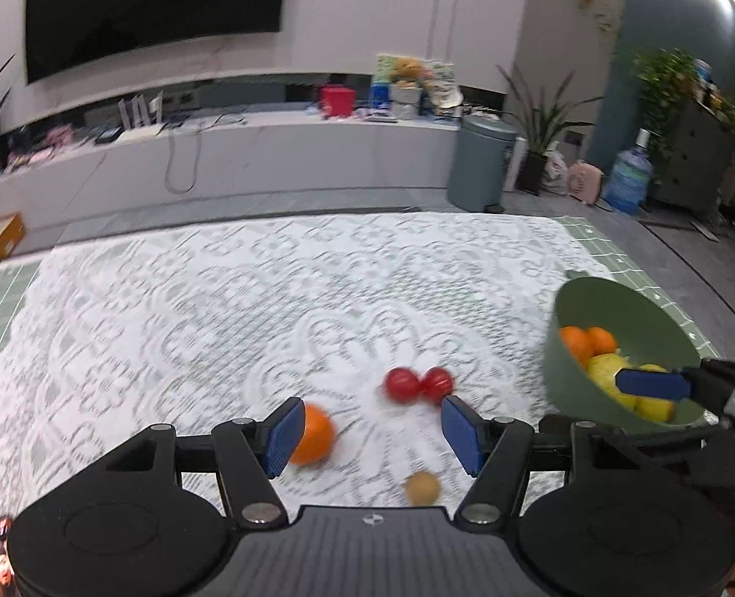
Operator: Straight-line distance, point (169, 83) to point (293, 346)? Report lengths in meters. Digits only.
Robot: 1.60
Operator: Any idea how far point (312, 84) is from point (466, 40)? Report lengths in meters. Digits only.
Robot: 0.80
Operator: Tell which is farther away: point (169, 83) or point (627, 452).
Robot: point (169, 83)
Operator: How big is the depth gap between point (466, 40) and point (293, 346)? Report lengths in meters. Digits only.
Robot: 1.14
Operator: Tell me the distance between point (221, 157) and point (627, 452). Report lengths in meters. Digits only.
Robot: 1.58
